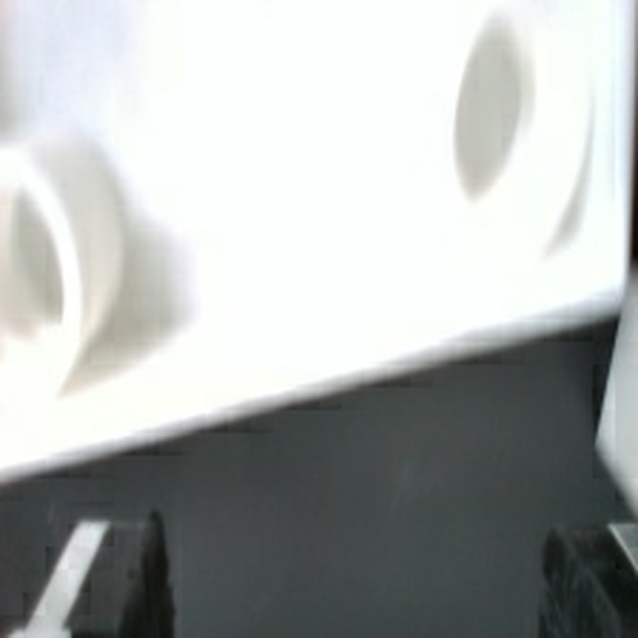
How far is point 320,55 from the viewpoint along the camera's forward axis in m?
0.13

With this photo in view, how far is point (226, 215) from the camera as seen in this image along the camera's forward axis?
0.13 meters

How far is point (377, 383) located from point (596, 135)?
0.250ft

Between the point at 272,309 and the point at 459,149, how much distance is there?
6.2 cm

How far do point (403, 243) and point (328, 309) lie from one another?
0.03 metres

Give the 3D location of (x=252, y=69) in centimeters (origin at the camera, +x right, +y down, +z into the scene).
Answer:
(-2.0, -3.9, 12.7)

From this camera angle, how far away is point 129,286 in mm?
137

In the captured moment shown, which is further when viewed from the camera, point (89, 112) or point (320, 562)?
point (320, 562)

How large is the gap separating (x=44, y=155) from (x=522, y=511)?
16.0 cm

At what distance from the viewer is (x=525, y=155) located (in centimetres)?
13.3

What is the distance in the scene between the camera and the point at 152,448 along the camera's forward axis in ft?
0.48

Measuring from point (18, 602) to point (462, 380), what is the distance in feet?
0.51

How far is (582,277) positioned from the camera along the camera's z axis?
0.14 m

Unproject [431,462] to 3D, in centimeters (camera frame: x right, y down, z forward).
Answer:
(3.6, 2.8, 14.9)

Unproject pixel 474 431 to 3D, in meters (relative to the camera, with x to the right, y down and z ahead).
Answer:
(0.049, 0.022, 0.147)

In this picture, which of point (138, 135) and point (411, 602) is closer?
point (138, 135)

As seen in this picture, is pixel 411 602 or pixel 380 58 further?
pixel 411 602

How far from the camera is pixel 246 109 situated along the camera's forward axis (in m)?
0.13

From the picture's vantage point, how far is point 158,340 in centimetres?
14.0

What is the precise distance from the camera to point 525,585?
0.516 feet
